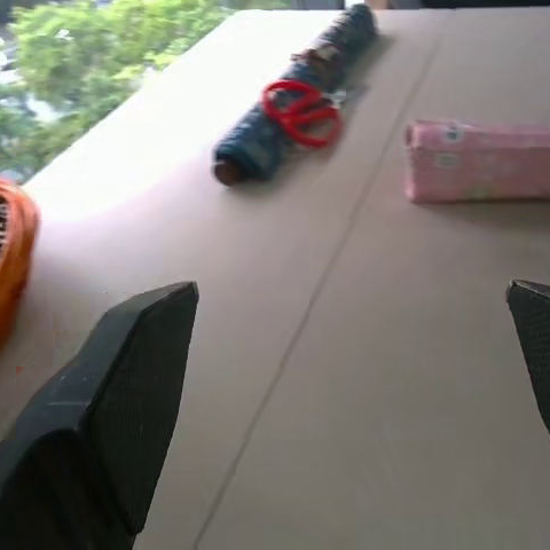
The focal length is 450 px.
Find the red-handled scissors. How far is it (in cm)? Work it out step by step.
Pixel: (313, 108)
Edge pixels: (262, 101), (341, 125)
Span in pixels = √((341 - 262)² + (125 - 101)²) = 83 px
Physical span ≈ 9.0 cm
Distance from the camera = focal length × physical span / span in pixels = 450 × 9.0 / 83 = 48.8 cm
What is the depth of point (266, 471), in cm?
25.7
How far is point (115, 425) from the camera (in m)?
0.063
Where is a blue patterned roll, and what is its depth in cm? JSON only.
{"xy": [254, 148], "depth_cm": 43.2}
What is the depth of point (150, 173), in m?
0.500
